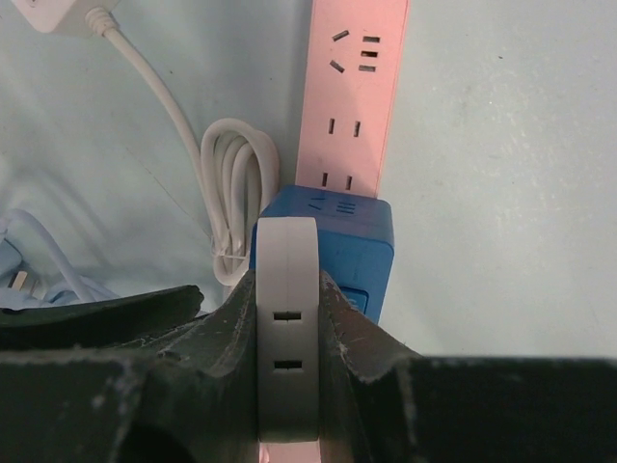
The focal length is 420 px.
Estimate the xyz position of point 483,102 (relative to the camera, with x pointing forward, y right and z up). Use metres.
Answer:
(0.221, 0.091, 0.067)

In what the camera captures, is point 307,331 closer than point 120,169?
Yes

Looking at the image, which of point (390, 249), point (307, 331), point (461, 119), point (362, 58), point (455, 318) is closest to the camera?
point (307, 331)

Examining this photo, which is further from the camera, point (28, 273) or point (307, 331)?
point (28, 273)

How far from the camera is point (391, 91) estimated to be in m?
0.199

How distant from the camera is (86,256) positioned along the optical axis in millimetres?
301

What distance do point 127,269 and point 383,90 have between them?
0.217 meters

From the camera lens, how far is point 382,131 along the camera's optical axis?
0.679 ft

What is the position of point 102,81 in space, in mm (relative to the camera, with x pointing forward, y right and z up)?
(252, -128, 93)

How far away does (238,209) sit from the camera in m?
0.235

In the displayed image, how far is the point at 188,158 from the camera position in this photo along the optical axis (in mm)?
260

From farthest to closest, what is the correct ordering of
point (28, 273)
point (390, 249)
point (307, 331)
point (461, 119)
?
point (28, 273), point (461, 119), point (390, 249), point (307, 331)

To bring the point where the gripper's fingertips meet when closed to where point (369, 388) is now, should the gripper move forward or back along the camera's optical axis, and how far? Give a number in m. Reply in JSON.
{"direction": "back", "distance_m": 0.097}

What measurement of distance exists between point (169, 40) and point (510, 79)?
18.8 centimetres

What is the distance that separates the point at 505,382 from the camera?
34 mm

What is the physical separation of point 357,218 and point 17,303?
25.6 centimetres

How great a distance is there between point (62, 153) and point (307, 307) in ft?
0.819

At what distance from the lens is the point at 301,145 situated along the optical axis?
0.712ft

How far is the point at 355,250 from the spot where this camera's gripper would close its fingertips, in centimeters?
3.4

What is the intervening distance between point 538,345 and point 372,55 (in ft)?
0.665

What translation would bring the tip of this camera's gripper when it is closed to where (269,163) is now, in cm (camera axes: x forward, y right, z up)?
(7.7, -1.4, 5.5)

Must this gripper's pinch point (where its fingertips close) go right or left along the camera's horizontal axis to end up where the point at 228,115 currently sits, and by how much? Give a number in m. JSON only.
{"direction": "left", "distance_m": 0.041}

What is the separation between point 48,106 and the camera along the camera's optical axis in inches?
10.40

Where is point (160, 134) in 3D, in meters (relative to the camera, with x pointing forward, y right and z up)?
(0.258, -0.094, 0.061)

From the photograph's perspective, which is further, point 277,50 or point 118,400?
point 277,50

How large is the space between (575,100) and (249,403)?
21.6 centimetres

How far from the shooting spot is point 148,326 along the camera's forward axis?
0.624 ft
